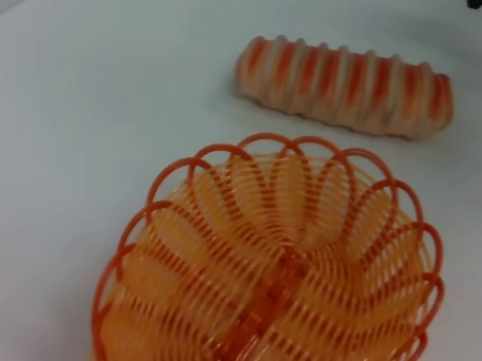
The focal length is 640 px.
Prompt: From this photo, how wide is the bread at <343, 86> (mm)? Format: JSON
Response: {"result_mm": 50}

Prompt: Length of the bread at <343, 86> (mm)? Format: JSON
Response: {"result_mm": 137}

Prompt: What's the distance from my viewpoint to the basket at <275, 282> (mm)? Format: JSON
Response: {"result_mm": 312}

